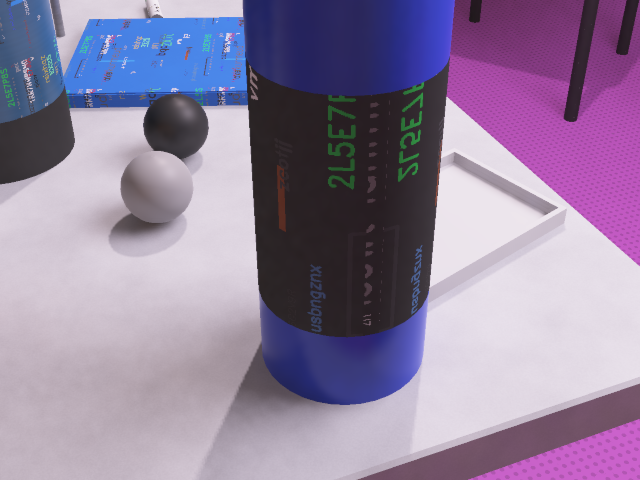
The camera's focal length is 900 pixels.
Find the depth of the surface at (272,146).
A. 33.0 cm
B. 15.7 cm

A. 33.0 cm

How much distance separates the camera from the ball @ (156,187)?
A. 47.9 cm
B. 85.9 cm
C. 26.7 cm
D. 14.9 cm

A. 47.9 cm

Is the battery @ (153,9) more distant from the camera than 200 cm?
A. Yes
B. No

B. No

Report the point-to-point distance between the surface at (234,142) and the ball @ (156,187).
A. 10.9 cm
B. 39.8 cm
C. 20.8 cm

A. 10.9 cm

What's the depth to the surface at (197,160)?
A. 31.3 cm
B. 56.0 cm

B. 56.0 cm

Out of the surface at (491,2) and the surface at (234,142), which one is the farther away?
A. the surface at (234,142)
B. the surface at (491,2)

B. the surface at (491,2)

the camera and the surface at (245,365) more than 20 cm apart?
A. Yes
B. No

A. Yes

